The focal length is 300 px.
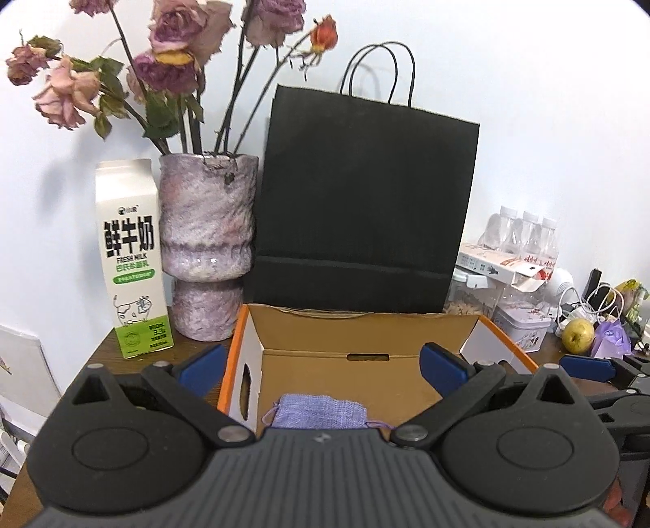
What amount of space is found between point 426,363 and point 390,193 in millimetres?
249

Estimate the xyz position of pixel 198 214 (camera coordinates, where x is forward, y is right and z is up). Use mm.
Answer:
(307, -135, 62)

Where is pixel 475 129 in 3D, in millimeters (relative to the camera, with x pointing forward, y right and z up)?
(308, 186, 173)

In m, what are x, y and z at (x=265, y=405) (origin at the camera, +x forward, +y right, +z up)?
(0.290, -0.060, -0.140)

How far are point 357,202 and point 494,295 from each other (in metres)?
0.26

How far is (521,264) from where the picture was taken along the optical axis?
0.38 m

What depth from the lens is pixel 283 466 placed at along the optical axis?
49 millimetres

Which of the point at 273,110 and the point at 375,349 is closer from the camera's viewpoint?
the point at 273,110

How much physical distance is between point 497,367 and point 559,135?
62.9cm

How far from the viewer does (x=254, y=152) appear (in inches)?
15.90

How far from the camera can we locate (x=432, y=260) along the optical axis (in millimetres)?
368

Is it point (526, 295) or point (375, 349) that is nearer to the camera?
point (375, 349)

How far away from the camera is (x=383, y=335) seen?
0.38 metres

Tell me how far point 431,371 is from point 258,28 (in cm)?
29.3

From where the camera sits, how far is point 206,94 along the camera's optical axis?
0.37 m

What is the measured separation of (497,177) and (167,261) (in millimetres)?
535

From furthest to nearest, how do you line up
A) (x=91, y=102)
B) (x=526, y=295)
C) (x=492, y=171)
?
(x=526, y=295) > (x=492, y=171) > (x=91, y=102)

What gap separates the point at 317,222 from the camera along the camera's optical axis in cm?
34.4

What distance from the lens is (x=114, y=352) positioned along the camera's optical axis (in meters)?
0.32

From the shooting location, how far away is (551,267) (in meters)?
0.47

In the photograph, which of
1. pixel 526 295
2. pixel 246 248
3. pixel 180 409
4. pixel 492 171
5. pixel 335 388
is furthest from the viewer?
pixel 526 295

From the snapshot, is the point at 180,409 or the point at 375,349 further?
the point at 375,349

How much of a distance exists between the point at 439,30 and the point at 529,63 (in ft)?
0.68
